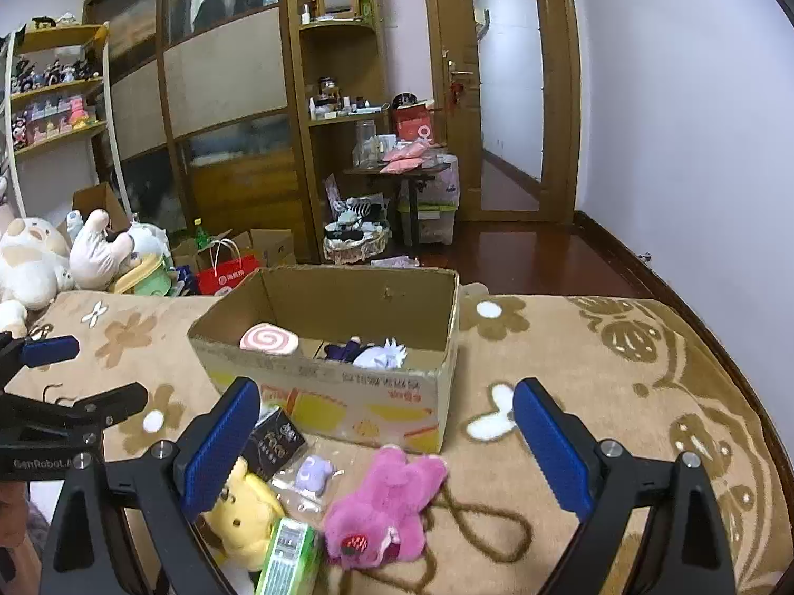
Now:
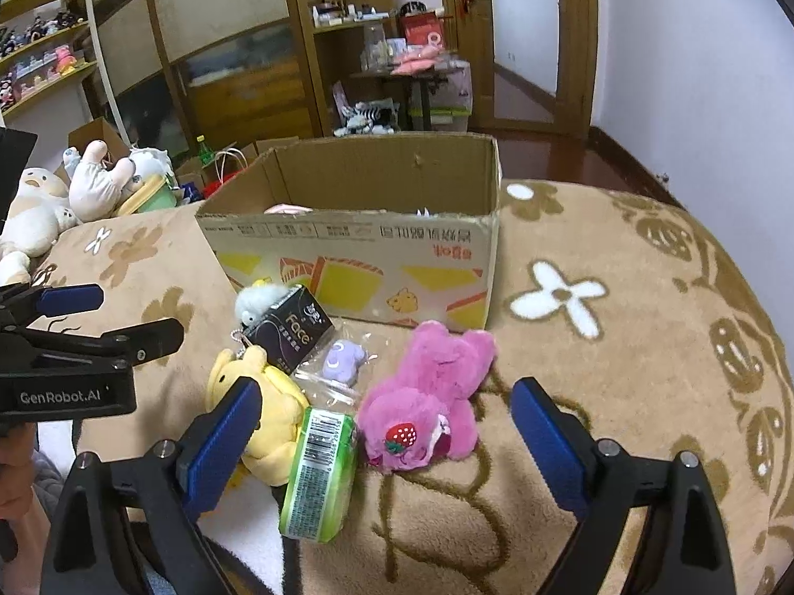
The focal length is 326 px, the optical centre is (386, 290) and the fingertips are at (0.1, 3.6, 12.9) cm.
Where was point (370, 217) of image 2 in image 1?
[334, 364]
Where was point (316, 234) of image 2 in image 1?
[290, 371]
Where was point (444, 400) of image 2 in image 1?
[393, 516]
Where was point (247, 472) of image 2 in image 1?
[227, 556]
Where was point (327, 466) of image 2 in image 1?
[292, 562]
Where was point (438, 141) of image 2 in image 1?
[406, 275]
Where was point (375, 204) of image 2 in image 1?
[349, 329]
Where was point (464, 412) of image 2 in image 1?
[413, 525]
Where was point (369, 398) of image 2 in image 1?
[333, 509]
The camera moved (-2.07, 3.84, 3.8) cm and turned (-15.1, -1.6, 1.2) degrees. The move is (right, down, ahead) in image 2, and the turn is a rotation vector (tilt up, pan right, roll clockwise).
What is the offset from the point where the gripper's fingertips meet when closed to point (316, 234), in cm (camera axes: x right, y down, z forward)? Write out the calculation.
Same point in image 1: (290, 371)
Lens distortion: too large to triangulate
Depth by eye ~ 21.6 cm
Right of the camera = (x - centre x) * depth / focal length = (316 - 386) * 21.6 / 326 = -4.6 cm
Down from the camera = (y - centre y) * depth / focal length = (234 - 290) * 21.6 / 326 = -3.7 cm
From the fingertips = (right, down, depth) - fingertips = (-4.6, -3.7, 21.6) - (0.1, 3.6, 12.9) = (-4.7, -7.3, 8.7) cm
Would closing now pinch that exact spot? no
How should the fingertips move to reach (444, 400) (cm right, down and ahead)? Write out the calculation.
Same point in image 1: (393, 516)
Lens distortion: significant, but it mostly cancels in the depth
Corrected for the turn = (393, 516) rotated by (15.1, 1.6, -1.2) degrees = (404, 406)
Shift in x = 404 - 444 = -40 px
Pixels from centre = 404 - 386 = 18 px
Depth = (focal length * move right - pixels from centre * move ahead) / shift = (326 * (-2.07) - 18 * 3.8) / (-40) = (-674.82 - 68.4) / (-40) = -743.22 / (-40) = 18.6 cm
Right of the camera ~ 3.5 cm
Down from the camera ~ 6.6 cm
From the fingertips = (right, down, depth) - fingertips = (3.5, 6.6, 18.6) - (0.1, 3.6, 12.9) = (3.4, 3.0, 5.7) cm
Would closing now pinch that exact spot? no
